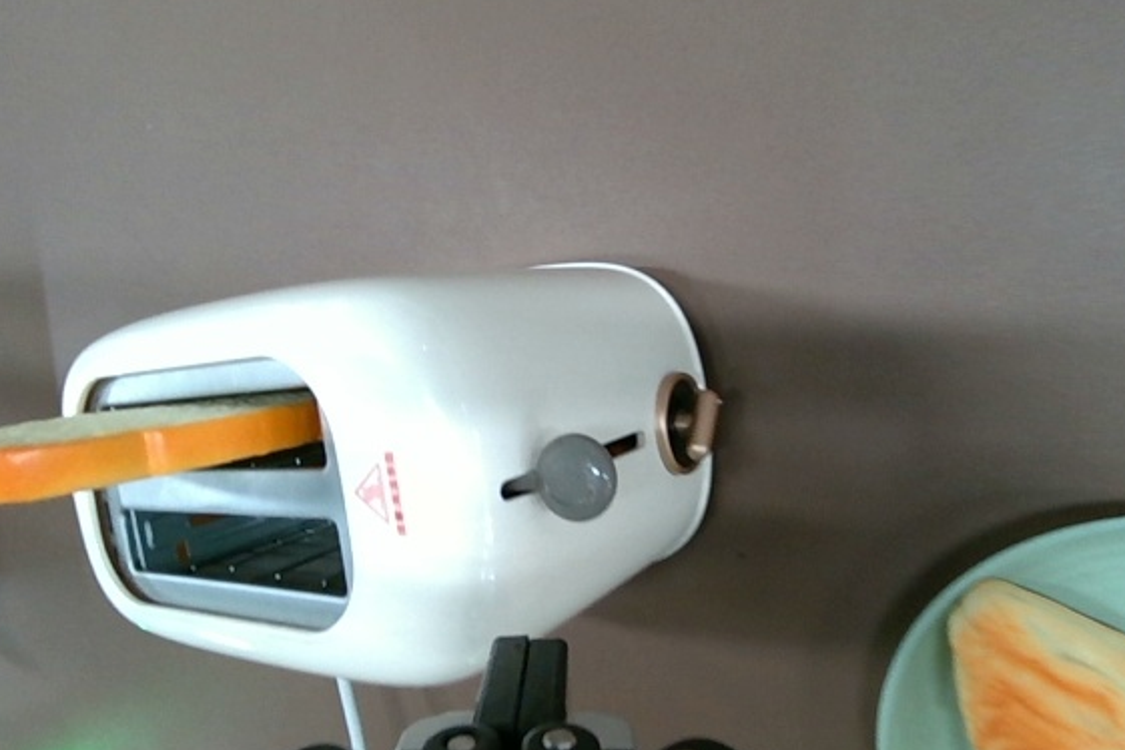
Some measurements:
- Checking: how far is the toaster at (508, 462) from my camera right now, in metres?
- Estimated at 0.213 m.
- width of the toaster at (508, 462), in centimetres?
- Something like 12.2 cm.
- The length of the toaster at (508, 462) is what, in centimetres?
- It's 25.7 cm long.
